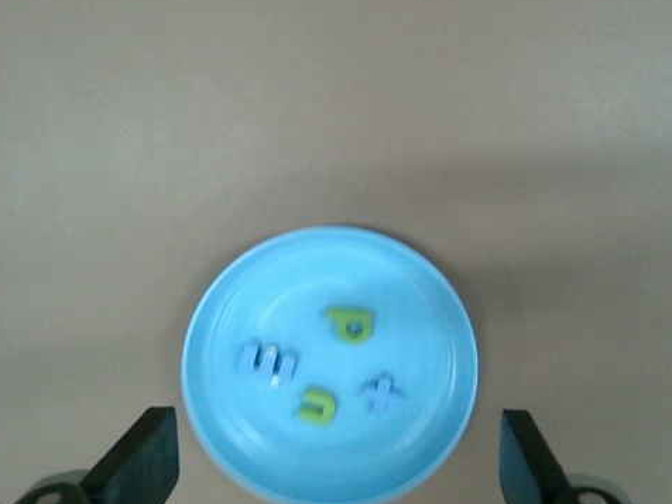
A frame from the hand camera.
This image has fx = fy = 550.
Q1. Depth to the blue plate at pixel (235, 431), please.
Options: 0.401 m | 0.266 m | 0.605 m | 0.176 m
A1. 0.401 m

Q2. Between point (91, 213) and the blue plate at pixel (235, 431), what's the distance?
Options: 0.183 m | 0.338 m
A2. 0.183 m

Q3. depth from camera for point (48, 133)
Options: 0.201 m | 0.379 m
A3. 0.379 m

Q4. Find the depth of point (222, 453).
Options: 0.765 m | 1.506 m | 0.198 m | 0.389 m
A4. 0.389 m

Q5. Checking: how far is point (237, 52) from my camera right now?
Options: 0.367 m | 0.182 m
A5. 0.367 m

